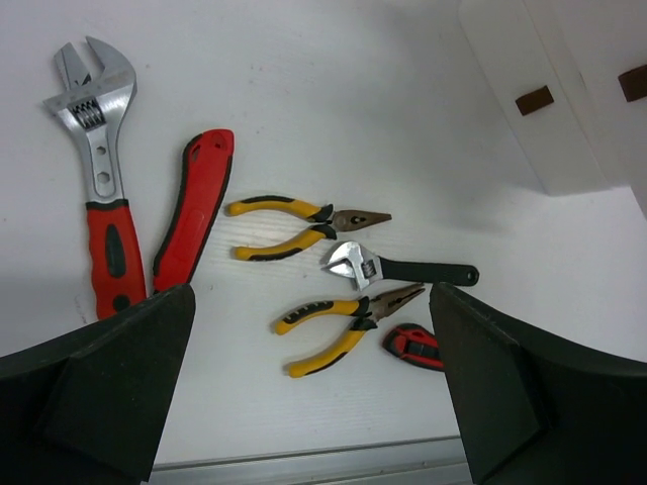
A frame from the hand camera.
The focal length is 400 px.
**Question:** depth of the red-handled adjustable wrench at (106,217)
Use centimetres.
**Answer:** 29.3 cm

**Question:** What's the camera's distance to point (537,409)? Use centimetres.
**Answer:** 7.5 cm

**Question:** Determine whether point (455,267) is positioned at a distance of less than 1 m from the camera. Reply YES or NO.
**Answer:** YES

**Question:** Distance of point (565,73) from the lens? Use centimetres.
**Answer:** 39.8 cm

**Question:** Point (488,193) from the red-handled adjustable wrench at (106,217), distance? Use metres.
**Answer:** 0.394 m

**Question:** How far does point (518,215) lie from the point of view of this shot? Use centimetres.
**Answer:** 47.9 cm

